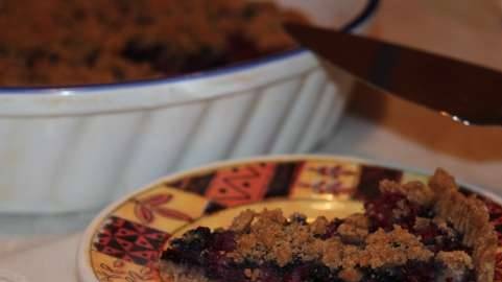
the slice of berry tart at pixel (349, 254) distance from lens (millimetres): 510
